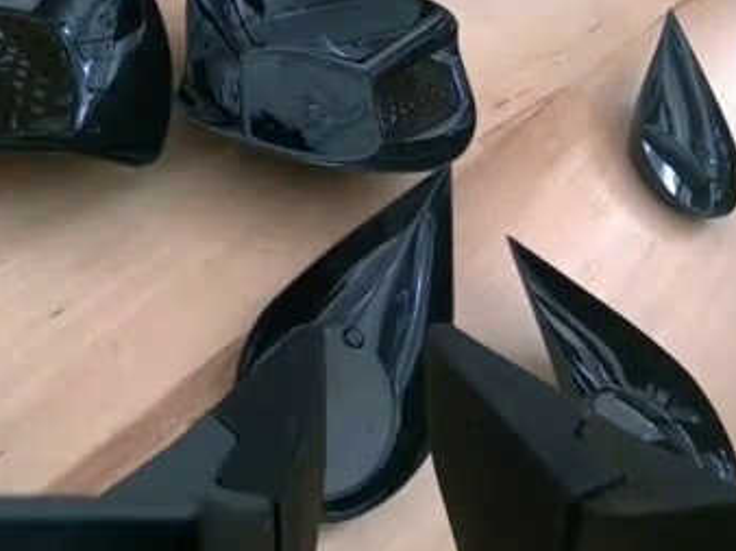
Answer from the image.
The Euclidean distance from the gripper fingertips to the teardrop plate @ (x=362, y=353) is 2.4 inches.
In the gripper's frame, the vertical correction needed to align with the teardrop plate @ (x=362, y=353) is 1.1 inches down.
